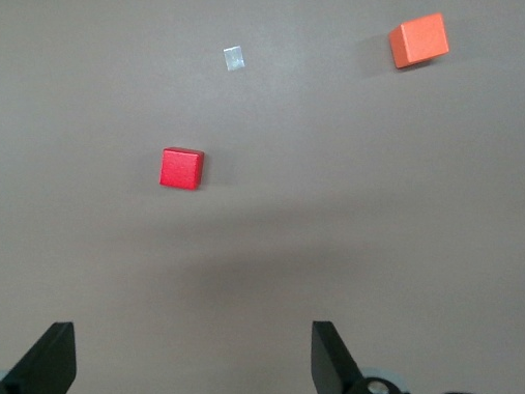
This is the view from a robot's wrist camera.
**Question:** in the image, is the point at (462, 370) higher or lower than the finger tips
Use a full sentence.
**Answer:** The point at (462, 370) is lower in the image.

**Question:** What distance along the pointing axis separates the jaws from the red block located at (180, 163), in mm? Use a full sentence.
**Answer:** The along-axis distance from the fingertips to the red block located at (180, 163) works out to 375 millimetres.

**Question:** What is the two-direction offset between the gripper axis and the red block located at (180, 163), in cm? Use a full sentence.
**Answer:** It's 4.2 centimetres left and 5.0 centimetres up in the gripper's frame.

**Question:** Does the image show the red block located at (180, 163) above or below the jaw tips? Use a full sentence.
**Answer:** In the image, the red block located at (180, 163) is above the jaw tips.

